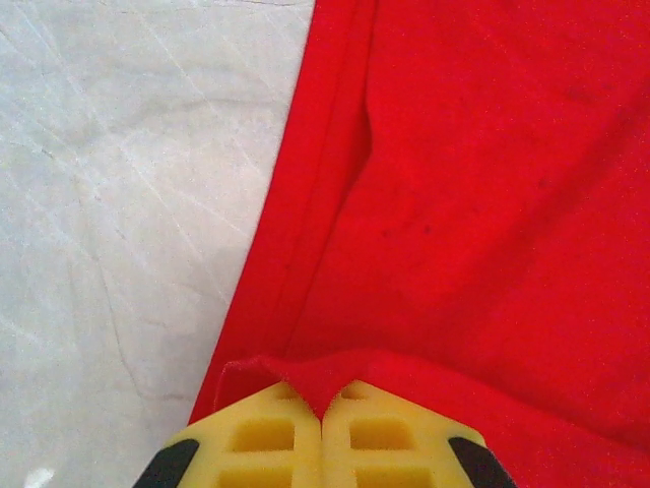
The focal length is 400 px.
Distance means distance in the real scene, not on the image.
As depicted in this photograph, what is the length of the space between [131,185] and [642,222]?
23.4cm

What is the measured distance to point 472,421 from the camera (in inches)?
6.55

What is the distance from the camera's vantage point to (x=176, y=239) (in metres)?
0.15

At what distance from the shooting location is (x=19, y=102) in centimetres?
14.6

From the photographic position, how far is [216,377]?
0.15 m

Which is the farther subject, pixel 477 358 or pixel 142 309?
pixel 477 358

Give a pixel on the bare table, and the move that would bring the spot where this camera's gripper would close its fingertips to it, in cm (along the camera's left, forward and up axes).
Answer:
(132, 203), offset (7.2, 5.9, 5.1)

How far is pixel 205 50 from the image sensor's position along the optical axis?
6.40 inches

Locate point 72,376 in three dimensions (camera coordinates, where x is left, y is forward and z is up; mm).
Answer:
(89, 143, -47)

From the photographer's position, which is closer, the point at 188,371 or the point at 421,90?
the point at 188,371

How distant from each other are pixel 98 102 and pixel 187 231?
6.0 cm

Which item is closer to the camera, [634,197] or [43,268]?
[43,268]

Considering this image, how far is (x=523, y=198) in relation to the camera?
0.606ft

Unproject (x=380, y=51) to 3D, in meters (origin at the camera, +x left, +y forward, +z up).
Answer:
(-0.027, 0.177, 0.087)

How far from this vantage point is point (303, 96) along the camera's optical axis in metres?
0.17

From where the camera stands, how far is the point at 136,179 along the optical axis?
0.502ft

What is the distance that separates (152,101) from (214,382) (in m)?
0.11

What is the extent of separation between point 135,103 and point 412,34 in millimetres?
125
